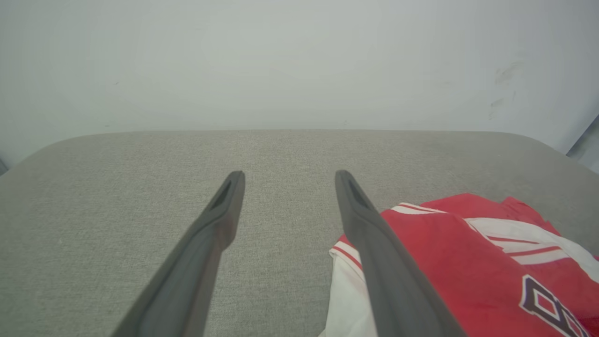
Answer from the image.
Estimate how far from the lens the spot at pixel (325, 207) is.
=> 28.2 centimeters
Looking at this photo, is the spot at pixel (507, 206) or the spot at pixel (217, 80) farther from where the picture was taken?
=> The spot at pixel (217, 80)
How far into the scene is the spot at pixel (342, 309), counting from the camera?
=> 18.6 centimeters
Which object has the greater depth, the spot at pixel (56, 256) or the spot at pixel (64, 107)?
=> The spot at pixel (64, 107)
How far away does the spot at pixel (139, 84) sit from the point where this was shot?
=> 53.5 centimeters
